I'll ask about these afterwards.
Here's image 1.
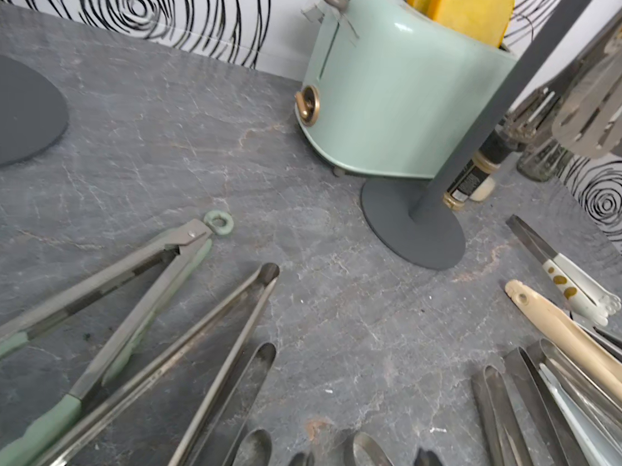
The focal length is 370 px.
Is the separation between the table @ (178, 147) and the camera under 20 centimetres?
No.
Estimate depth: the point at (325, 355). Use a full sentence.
In camera coordinates, the point at (325, 355) has a depth of 28.2 centimetres.
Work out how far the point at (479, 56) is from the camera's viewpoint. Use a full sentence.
The point at (479, 56) appears at a camera distance of 36.5 centimetres.
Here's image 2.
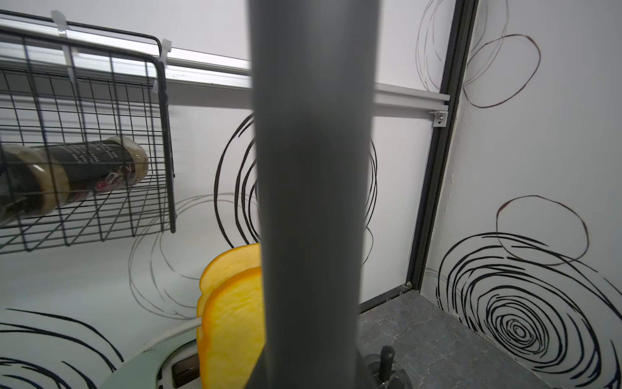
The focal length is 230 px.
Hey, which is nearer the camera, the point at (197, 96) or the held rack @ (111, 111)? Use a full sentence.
The point at (197, 96) and the held rack @ (111, 111) differ in depth, and the closer of them is the held rack @ (111, 111).
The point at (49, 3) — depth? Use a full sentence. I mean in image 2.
The camera sees the point at (49, 3) at a depth of 20.2 centimetres.
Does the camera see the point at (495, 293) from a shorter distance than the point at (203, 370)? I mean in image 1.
No.
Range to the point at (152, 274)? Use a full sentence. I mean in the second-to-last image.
The image puts the point at (152, 274) at a depth of 28.1 centimetres.
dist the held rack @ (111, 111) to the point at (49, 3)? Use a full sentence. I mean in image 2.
The Euclidean distance from the held rack @ (111, 111) to the point at (49, 3) measures 9.2 centimetres.
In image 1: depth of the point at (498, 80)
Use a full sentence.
The point at (498, 80) has a depth from the camera of 39.2 centimetres.
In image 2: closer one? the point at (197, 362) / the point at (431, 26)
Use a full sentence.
Looking at the point at (197, 362) and the point at (431, 26), what sits nearer the lens is the point at (197, 362).
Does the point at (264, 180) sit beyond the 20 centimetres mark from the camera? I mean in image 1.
Yes.
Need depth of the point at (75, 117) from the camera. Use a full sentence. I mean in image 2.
The z-distance from the camera to the point at (75, 117) is 21.8 centimetres.
